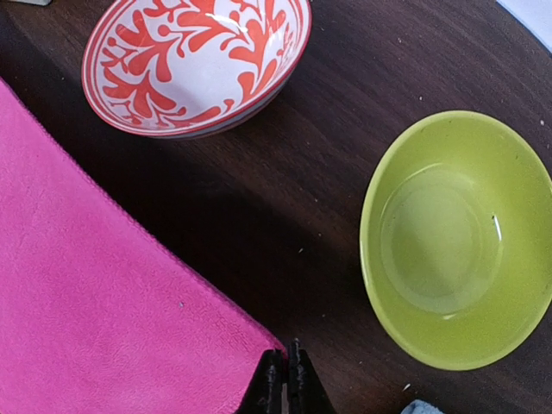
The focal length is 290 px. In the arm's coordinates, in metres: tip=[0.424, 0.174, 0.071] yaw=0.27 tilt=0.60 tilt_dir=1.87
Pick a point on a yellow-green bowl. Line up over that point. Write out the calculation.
Yellow-green bowl: pixel (457, 220)
Spot straight below the gripper: (287, 326)
Error right in the image: about 0.097 m
Error up in the image: about 0.054 m
Image right, in the arm's axes = (cos(yaw), sin(yaw)) = (cos(0.27), sin(0.27)) = (0.964, 0.267)
Image up, in the arm's axes = (-sin(yaw), cos(yaw)) = (-0.267, 0.964)
Move = error right * image right + error up * image up = 0.097 * (0.964, 0.267) + 0.054 * (-0.267, 0.964) = (0.079, 0.078) m
New position = tip + move = (0.424, 0.174) + (0.079, 0.078) = (0.503, 0.252) m
Distance to move = sqrt(0.079^2 + 0.078^2) = 0.111 m
Lined up before moving (within 0.02 m)? 0.111 >= 0.02, so no
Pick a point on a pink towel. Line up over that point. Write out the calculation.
Pink towel: pixel (112, 328)
Spot straight below the gripper: (287, 326)
Error right in the image: about -0.106 m
Error up in the image: about -0.007 m
Image right, in the arm's axes = (cos(yaw), sin(yaw)) = (cos(0.27), sin(0.27)) = (0.964, 0.267)
Image up, in the arm's axes = (-sin(yaw), cos(yaw)) = (-0.267, 0.964)
Move = error right * image right + error up * image up = -0.106 * (0.964, 0.267) + (-0.007) * (-0.267, 0.964) = (-0.100, -0.035) m
New position = tip + move = (0.424, 0.174) + (-0.100, -0.035) = (0.324, 0.139) m
Distance to move = sqrt((-0.100)^2 + (-0.035)^2) = 0.106 m
Lined up before moving (within 0.02 m)? 0.106 >= 0.02, so no
